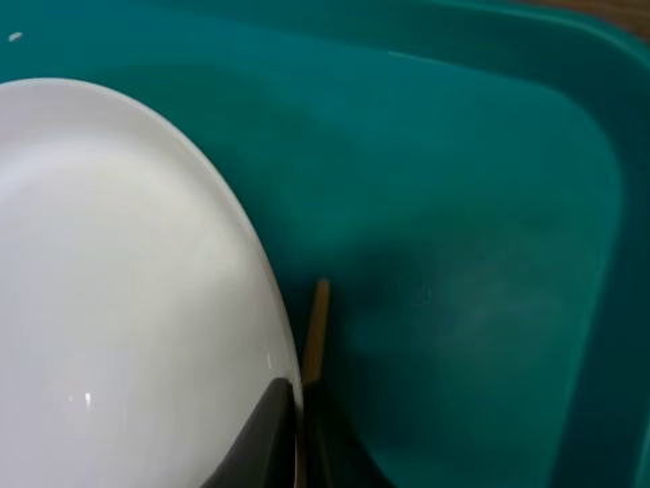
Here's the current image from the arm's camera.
What depth would a depth sensor at the camera report for the spot at pixel (x=451, y=52) in mm? Roughly is fine. Tell me briefly.
Answer: Its depth is about 141mm.
Please tell me the depth of the spot at pixel (x=245, y=164) as seen from the camera. Use mm. Roughly is fine. Tell me briefly.
Answer: Maybe 145mm.
How far does the spot at pixel (x=366, y=301) lie from the point of view of this shot in mm? Roughly is fine. Tell me briefly.
Answer: It's 131mm away.
Which object lies further away from the lens, the spot at pixel (x=179, y=262) or the spot at pixel (x=396, y=111)? Tell me briefly.
Answer: The spot at pixel (x=396, y=111) is the farther one.
Where along the depth axis is the spot at pixel (x=484, y=77), counting from the camera in mm? Roughly is fine. Tell me briefly.
Answer: The camera is 139mm from the spot at pixel (x=484, y=77).
Let me know the depth of the spot at pixel (x=638, y=273). Use mm. Roughly is fine. Tell me briefly.
Answer: 118mm or so.
